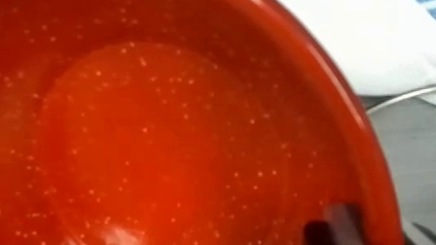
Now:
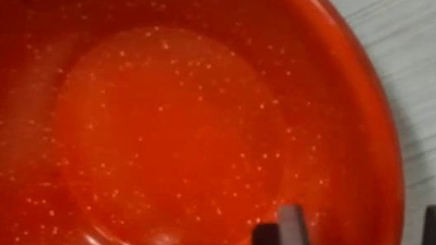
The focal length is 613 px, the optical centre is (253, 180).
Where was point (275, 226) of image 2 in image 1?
on the gripper
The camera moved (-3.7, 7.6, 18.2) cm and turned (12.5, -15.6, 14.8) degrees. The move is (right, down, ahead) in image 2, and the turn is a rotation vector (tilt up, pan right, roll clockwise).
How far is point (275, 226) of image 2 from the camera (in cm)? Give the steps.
In image 1: it moves with the camera, so can't triangulate
Estimated depth: about 15.8 cm
